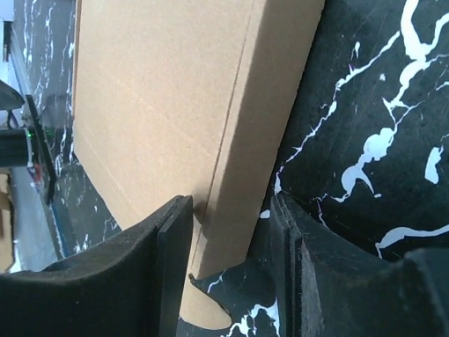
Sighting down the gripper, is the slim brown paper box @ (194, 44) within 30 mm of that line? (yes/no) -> no
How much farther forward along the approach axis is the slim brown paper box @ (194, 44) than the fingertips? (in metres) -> 0.047 m
